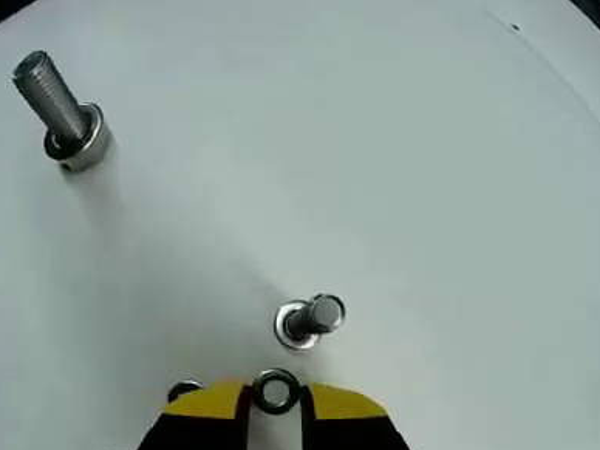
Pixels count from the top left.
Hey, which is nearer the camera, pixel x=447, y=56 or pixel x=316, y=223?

Pixel x=316, y=223

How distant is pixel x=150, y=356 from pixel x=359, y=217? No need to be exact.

112 millimetres

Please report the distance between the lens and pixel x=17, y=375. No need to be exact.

102 millimetres

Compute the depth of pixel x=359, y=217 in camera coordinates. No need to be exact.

151 millimetres

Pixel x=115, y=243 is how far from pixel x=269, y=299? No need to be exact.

76 millimetres

